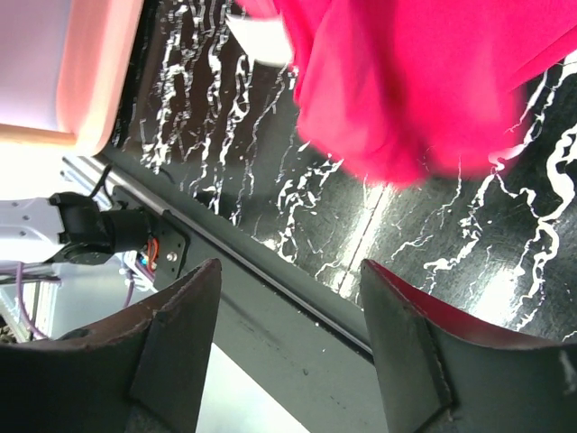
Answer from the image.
### Give an estimate of the distance between the surface at column 36, row 299 and the surface at column 185, row 135. Give it in cm. Number only.
64.1

### how far away is the surface at column 239, row 305 from the camera in this shot
Give it in cm. Number only.
44.2

### Has the surface at column 178, row 254 got more than 40 centimetres of space between it and the camera?
Yes.

### need distance the surface at column 178, row 254 to the surface at column 169, row 407
Give it in cm. Number only.
42.7

### The surface at column 185, row 135 nearer to the lens than the surface at column 36, row 299?
Yes.

### Length of the straight line joining the surface at column 51, row 84 and the surface at column 473, row 299, in cm? Number only.
72.9

### For the surface at column 51, row 84 and the surface at column 473, row 299, which is farther from the camera?
surface at column 51, row 84

